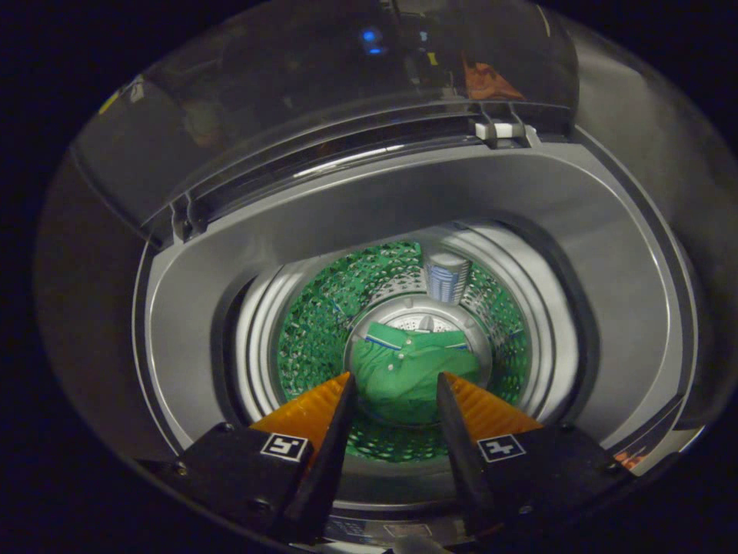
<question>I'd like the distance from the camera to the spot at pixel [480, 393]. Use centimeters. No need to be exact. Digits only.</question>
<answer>11</answer>
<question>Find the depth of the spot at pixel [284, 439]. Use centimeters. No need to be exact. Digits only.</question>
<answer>7</answer>
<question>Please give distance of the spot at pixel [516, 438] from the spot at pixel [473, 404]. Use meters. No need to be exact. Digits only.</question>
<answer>0.04</answer>
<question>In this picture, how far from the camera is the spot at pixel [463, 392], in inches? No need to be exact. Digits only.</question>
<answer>5</answer>
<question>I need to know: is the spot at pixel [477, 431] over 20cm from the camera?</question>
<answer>No</answer>
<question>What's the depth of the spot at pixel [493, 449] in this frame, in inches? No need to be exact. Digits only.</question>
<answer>2</answer>
